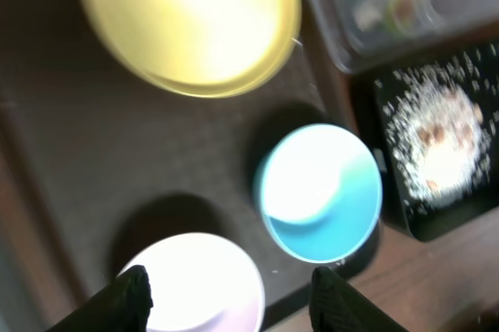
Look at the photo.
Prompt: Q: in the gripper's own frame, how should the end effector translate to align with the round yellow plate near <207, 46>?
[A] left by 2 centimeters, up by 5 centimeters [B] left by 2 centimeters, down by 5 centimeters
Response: [A]

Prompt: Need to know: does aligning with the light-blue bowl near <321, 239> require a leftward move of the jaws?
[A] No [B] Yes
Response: [A]

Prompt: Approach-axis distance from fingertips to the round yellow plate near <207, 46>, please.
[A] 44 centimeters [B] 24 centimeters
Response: [B]

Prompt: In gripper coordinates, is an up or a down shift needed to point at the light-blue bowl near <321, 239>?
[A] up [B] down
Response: [B]

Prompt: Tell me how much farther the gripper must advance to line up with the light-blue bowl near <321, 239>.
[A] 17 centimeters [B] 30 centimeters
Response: [A]

